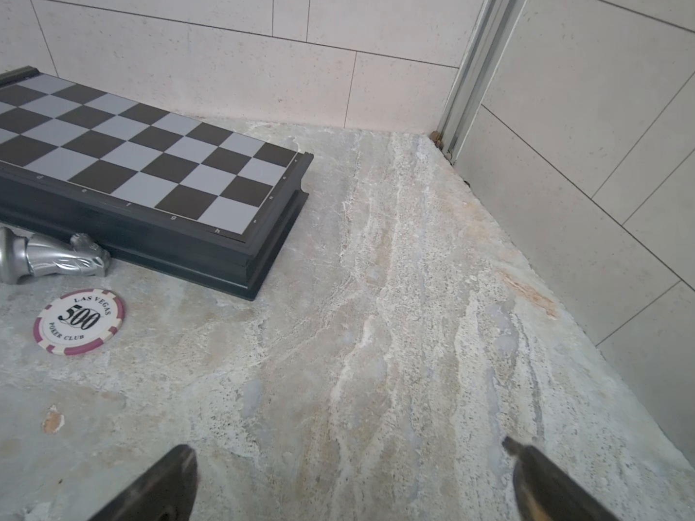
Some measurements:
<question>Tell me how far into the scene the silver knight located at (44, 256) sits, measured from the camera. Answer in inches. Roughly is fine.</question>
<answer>7 inches</answer>
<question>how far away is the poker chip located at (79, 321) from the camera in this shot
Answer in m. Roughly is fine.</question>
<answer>0.18 metres</answer>
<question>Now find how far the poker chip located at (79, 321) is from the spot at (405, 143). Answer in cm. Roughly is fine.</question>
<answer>38 centimetres</answer>
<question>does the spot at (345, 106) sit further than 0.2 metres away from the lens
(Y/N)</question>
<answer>Y</answer>
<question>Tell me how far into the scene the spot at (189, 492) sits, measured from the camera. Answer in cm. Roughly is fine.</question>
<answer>9 centimetres</answer>
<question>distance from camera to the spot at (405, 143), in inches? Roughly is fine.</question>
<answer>17 inches</answer>
